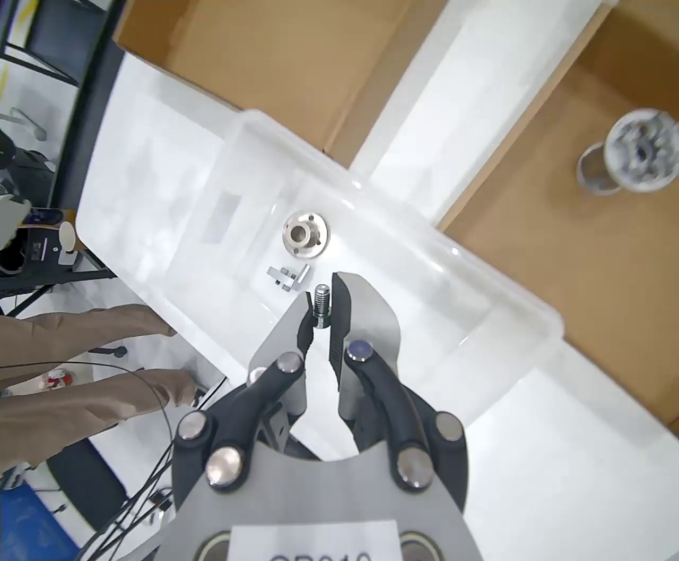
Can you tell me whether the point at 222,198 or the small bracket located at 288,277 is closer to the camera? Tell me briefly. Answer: Closer: the point at 222,198
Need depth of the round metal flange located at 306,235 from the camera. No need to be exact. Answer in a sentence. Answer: I'd say 281 millimeters.
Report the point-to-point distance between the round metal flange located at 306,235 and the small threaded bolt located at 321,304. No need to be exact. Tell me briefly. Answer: About 176 millimeters.
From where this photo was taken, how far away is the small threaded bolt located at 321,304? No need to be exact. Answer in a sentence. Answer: It's roughly 117 millimeters from the lens.
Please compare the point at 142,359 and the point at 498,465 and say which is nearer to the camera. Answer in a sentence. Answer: The point at 498,465 is closer.
